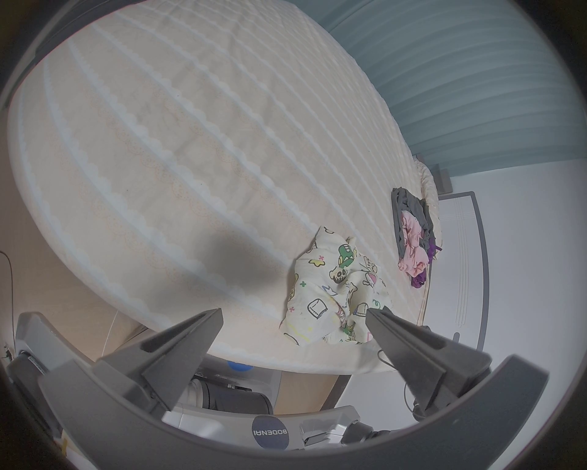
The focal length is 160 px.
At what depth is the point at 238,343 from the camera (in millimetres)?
186

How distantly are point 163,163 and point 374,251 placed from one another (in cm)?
48.2

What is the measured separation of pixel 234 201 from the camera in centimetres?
19.9

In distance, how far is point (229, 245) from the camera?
7.49 inches

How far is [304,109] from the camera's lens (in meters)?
0.294

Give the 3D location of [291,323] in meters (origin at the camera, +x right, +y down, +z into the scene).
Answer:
(-0.001, 0.120, 0.199)

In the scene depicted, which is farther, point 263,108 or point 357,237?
point 357,237

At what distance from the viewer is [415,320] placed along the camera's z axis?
0.755 meters

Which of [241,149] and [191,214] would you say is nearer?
[191,214]

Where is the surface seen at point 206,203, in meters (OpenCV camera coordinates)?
(-0.105, -0.039, 0.177)

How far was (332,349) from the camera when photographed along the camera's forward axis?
291 millimetres

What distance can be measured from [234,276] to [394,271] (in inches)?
21.53

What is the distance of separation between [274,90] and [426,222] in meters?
0.729

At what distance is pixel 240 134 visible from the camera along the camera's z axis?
0.207 m

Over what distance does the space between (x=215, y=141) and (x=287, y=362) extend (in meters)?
0.366

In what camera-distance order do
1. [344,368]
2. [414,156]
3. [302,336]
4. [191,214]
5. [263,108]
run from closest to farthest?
[191,214], [302,336], [263,108], [344,368], [414,156]

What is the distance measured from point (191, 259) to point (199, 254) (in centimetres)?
1.2

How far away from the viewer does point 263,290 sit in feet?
0.698

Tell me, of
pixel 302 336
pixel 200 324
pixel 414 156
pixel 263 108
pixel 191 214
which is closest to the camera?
pixel 200 324

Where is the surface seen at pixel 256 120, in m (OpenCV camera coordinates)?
(-0.060, -0.190, 0.224)

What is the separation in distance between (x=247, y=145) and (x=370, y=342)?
56.9cm

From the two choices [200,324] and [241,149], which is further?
[241,149]

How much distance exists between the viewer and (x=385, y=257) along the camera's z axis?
1.498 feet
